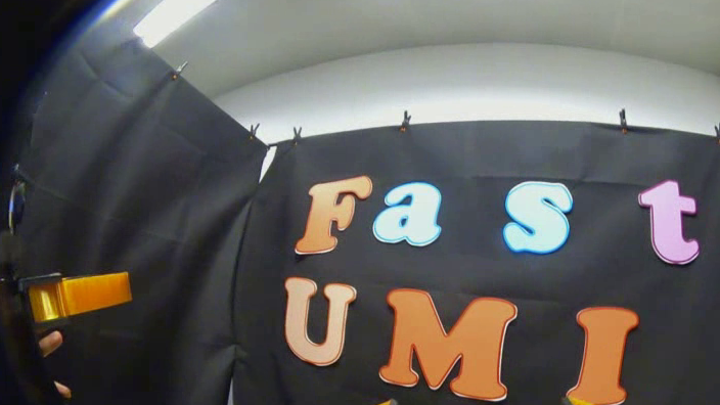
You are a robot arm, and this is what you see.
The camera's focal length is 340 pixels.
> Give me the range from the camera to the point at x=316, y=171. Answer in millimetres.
That's 1199 mm.
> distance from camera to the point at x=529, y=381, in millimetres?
About 574 mm.
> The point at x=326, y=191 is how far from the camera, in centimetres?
112 cm from the camera.
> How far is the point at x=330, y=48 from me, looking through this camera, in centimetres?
I'd estimate 222 cm.
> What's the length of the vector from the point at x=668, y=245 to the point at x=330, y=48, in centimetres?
Straight line: 237 cm.
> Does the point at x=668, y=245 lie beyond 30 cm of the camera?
Yes
